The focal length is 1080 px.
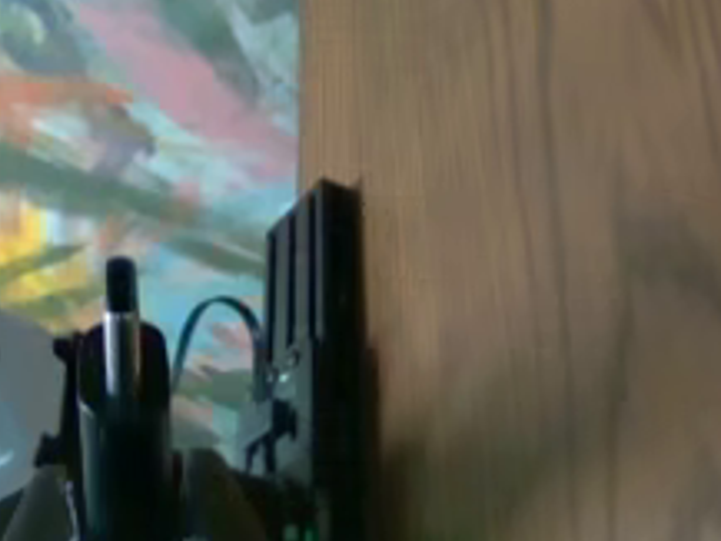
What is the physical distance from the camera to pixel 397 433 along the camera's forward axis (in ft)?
1.622

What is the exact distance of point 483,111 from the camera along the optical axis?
52.0 cm

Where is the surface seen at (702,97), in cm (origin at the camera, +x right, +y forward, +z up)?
(11.4, 40.5, 6.1)

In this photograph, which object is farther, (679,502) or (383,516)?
(383,516)

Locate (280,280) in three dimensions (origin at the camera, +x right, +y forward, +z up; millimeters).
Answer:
(-44, 590, -5)

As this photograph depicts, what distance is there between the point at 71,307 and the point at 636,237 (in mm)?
1015

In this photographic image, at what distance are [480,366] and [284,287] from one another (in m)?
0.150

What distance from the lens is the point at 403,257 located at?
0.539 meters

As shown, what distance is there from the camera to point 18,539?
79 millimetres

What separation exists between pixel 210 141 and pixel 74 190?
7.06 inches

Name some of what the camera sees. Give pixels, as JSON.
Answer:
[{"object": "black plug", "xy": [114, 350]}]

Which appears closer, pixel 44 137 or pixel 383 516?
pixel 383 516

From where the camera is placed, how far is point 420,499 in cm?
46.7

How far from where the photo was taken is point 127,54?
0.995 m

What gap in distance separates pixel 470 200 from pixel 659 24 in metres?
0.113

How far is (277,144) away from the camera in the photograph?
1.089m

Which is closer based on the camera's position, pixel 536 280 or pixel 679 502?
pixel 679 502

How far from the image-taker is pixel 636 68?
0.440 m
